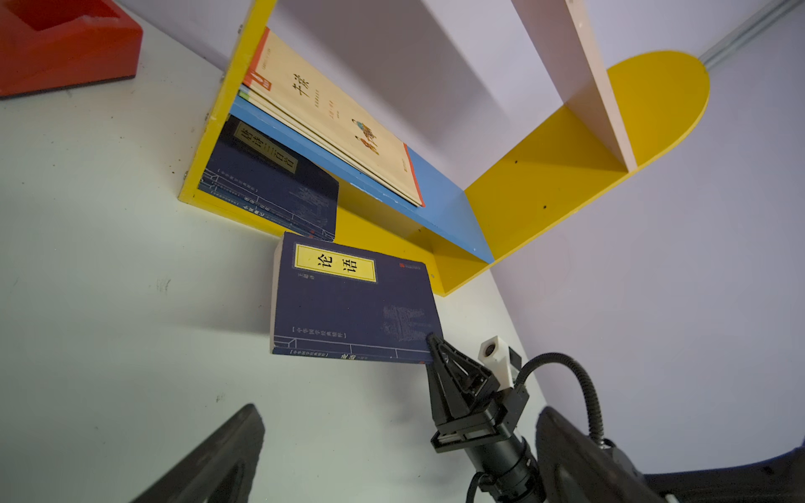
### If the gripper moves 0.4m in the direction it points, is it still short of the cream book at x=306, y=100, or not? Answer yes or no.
No.

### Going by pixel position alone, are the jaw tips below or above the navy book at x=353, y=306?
Below.

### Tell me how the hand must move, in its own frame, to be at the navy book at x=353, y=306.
Left: 0.046m; down: 0.082m; forward: 0.170m.

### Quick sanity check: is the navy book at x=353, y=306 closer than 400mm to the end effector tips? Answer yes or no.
Yes.

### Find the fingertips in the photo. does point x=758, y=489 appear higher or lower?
Lower.

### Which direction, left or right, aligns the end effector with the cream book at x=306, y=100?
Left.

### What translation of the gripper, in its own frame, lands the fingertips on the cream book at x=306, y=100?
Left: 0.111m; up: 0.093m; forward: 0.317m.

